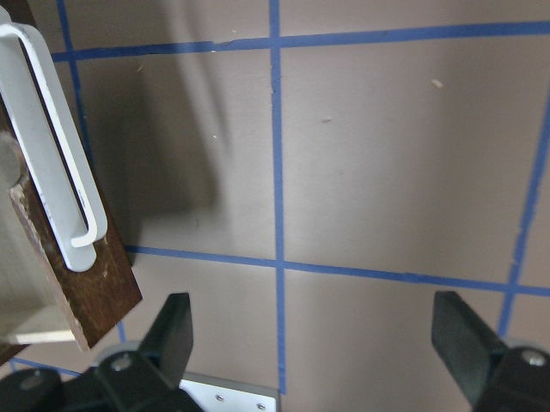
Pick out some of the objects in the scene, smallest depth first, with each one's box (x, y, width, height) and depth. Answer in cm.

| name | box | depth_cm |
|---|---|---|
| wooden drawer | [0, 1, 141, 362] | 38.8 |
| white metal bracket | [180, 373, 99, 39] | 54.1 |

